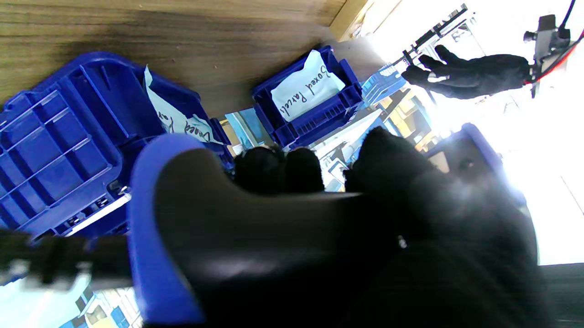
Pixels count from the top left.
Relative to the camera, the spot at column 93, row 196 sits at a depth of 21 cm.
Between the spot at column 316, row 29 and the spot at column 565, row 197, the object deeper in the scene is the spot at column 565, row 197.
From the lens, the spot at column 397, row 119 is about 112 cm away.
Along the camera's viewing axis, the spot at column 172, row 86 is 33 cm out.
